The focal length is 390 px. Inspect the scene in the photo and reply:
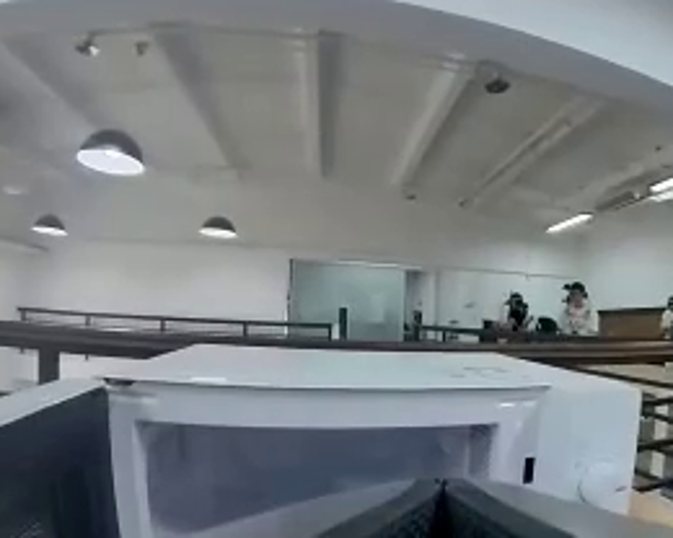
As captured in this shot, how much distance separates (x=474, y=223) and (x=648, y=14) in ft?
13.207

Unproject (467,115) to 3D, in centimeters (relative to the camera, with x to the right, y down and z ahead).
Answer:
(131.1, -165.5, 382.6)

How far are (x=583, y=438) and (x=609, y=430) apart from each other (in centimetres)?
2.6

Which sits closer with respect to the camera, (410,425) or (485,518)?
(485,518)

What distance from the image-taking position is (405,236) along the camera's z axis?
210.07 inches

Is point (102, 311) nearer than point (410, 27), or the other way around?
point (410, 27)

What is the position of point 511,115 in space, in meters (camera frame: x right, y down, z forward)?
(1.745, -1.652, 3.659)

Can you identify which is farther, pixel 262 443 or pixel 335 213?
pixel 335 213

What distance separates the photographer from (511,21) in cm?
121.6

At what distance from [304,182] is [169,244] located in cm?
195.4

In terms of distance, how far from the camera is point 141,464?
0.269 meters

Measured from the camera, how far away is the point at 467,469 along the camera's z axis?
0.331 m

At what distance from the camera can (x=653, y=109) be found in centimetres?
138.6

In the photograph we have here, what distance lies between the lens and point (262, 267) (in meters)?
5.259

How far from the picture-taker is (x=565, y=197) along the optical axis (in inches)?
182.31

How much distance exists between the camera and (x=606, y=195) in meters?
4.122

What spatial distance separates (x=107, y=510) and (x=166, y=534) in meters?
0.156

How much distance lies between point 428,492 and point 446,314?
5.093 m

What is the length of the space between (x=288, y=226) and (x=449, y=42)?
415.2 centimetres

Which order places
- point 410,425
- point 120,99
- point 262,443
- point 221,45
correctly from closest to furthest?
point 410,425
point 262,443
point 221,45
point 120,99

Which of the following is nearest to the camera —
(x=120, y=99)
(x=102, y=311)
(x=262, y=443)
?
(x=262, y=443)

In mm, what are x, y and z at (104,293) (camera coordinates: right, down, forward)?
(-3065, 287, 5054)

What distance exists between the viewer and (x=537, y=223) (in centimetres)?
491.4
